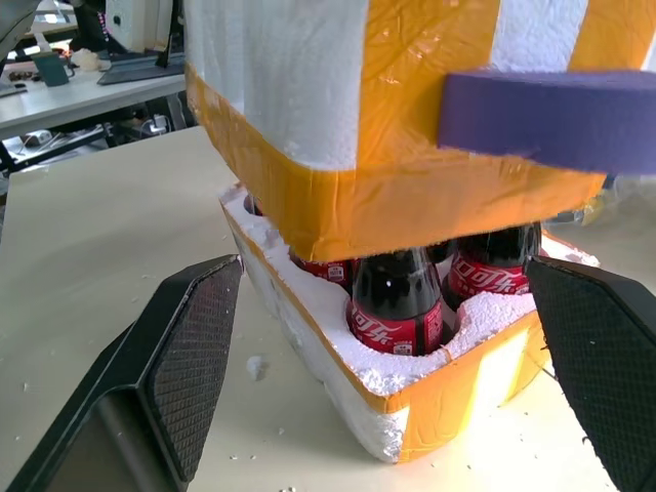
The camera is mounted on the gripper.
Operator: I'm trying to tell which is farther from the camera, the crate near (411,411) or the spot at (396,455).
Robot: The spot at (396,455)
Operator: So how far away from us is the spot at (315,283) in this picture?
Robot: 25.6 cm
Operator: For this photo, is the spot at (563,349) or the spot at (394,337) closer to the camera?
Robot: The spot at (563,349)
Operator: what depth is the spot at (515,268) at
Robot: 21.9 cm
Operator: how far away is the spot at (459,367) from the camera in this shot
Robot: 20.6 cm
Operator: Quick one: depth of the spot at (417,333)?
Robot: 19.9 cm
